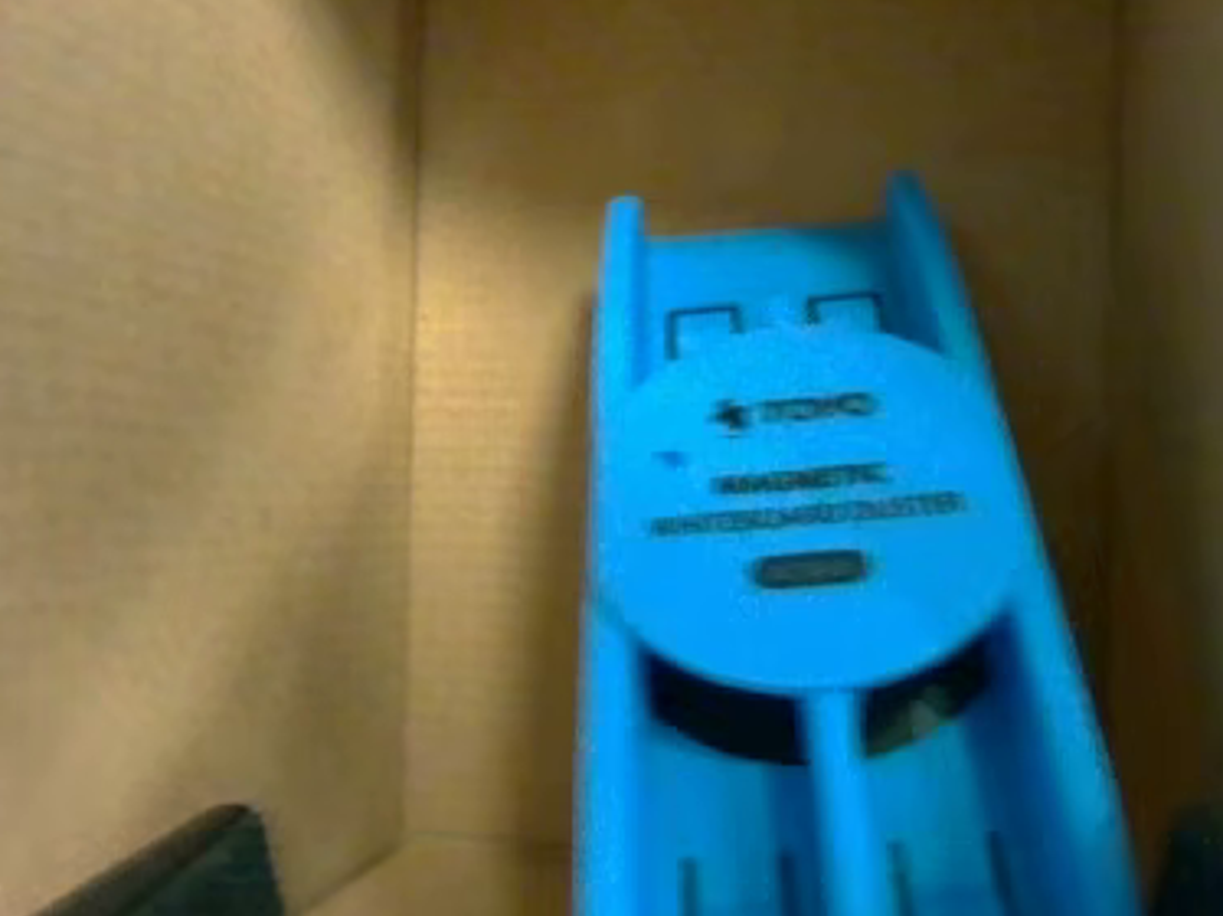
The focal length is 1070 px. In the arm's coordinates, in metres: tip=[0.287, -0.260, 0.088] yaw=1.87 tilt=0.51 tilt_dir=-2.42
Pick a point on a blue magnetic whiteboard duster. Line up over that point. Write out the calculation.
Blue magnetic whiteboard duster: pixel (855, 884)
Spot straight below the gripper: (743, 824)
Gap right in the image ≈ 0.012 m
Gap up in the image ≈ -0.002 m
Image right, in the arm's axes = (cos(yaw), sin(yaw)) = (cos(1.87), sin(1.87)) = (-0.295, 0.956)
Image up, in the arm's axes = (-sin(yaw), cos(yaw)) = (-0.956, -0.295)
Move = gap right * image right + gap up * image up = 0.012 * (-0.295, 0.956) + (-0.002) * (-0.956, -0.295) = (-0.002, 0.012) m
Goal = tip + move = (0.287, -0.260) + (-0.002, 0.012) = (0.285, -0.248) m
Length of the move = sqrt((-0.002)^2 + 0.012^2) = 0.012 m
Lined up before moving (within 0.02 m)? 0.012 < 0.02, so yes
